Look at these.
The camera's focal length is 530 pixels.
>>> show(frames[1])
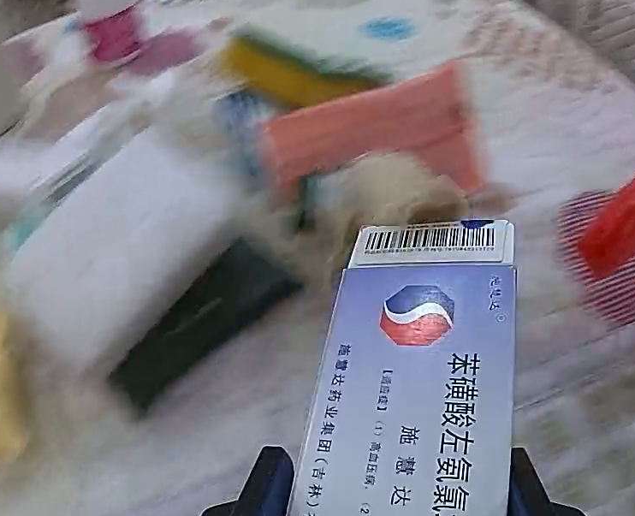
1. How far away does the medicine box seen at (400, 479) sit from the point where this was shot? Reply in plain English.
The depth is 9.8 cm.
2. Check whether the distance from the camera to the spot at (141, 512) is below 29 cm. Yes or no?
yes
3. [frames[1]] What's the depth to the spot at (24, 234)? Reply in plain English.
Its depth is about 22.2 cm.
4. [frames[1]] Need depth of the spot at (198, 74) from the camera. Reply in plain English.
It's 35.5 cm away.
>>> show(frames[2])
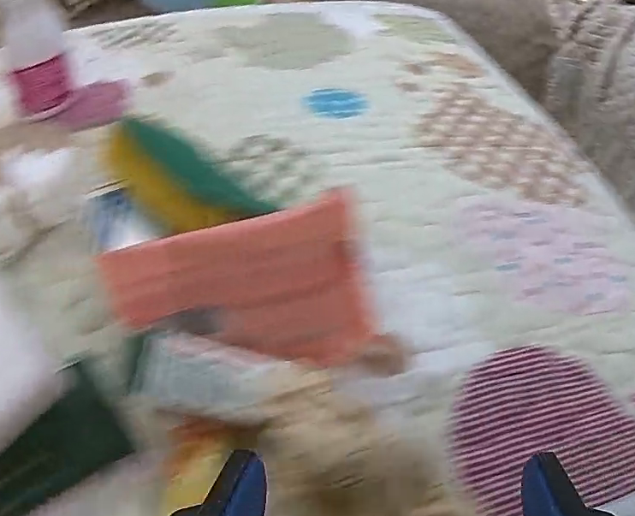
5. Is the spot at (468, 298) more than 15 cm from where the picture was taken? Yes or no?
yes
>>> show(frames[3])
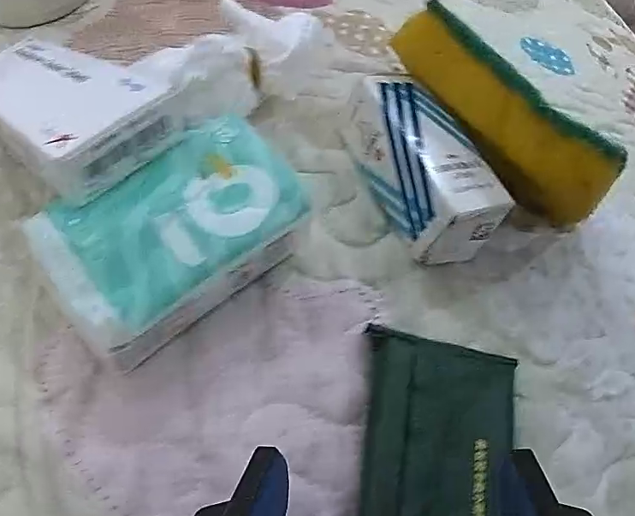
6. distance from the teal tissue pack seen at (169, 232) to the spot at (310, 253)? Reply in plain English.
5.5 cm
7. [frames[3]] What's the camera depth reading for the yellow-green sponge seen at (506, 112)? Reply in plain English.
About 17.1 cm from the camera.
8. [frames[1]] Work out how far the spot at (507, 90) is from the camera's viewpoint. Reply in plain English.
It's roughly 34.1 cm from the lens.
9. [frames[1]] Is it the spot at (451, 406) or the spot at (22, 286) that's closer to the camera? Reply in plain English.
The spot at (451, 406).
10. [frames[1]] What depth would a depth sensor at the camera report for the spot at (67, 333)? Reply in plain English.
Somewhere near 17.2 cm.
